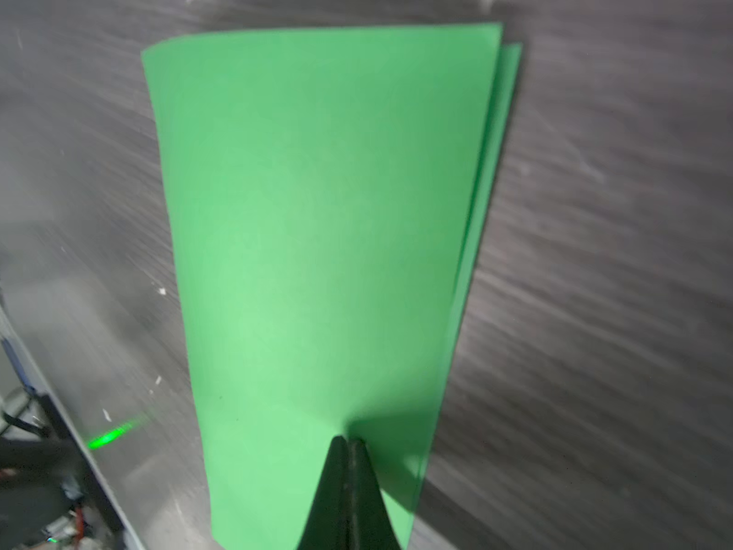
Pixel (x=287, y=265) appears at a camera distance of 87 mm.
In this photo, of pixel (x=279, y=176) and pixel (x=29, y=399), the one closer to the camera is pixel (x=279, y=176).
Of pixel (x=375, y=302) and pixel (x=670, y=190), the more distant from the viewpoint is pixel (x=375, y=302).
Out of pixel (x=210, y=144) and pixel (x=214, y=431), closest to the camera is pixel (x=210, y=144).
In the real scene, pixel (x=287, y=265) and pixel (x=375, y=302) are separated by 27 mm, point to point.
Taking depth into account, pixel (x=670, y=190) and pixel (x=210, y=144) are 105 mm apart.
